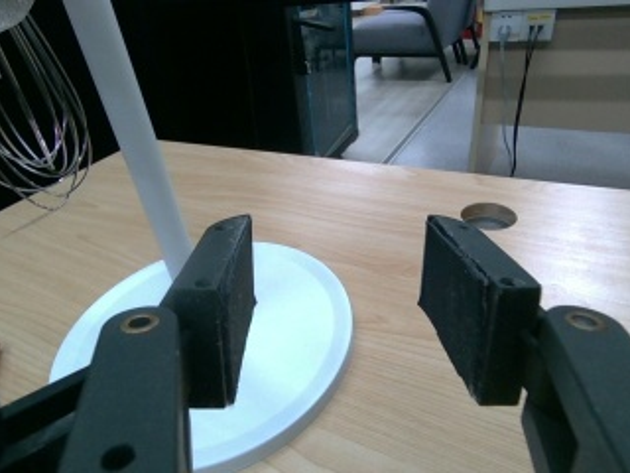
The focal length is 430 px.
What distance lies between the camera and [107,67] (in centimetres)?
19.8

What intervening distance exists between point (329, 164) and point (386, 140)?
184.7 cm

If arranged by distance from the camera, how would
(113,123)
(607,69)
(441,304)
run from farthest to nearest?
(607,69) → (113,123) → (441,304)

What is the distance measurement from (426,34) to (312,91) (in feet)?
5.599

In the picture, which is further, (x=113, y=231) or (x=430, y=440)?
(x=113, y=231)

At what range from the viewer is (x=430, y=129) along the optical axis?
2.361 metres

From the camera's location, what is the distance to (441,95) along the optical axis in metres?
2.834

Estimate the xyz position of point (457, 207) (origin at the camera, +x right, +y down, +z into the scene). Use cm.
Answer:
(14.1, -2.8, 42.2)

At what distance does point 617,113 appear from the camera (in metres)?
1.285

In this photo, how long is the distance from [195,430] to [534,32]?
141.6cm

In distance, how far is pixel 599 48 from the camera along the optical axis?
1.213 metres

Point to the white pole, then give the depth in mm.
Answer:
[128,138], 217 mm

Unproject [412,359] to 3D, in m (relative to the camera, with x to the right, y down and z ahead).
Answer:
(0.063, 0.079, 0.276)

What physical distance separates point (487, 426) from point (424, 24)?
3158 millimetres

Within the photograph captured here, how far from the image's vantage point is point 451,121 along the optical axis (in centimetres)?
241.0

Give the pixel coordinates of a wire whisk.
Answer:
(6,97)

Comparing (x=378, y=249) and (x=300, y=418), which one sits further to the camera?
(x=378, y=249)

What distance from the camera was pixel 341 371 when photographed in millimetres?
266

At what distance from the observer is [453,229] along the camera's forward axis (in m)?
0.096

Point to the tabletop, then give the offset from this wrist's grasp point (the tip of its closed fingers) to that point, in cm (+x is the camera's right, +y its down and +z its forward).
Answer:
(489, 213), offset (16.0, -2.8, 30.0)
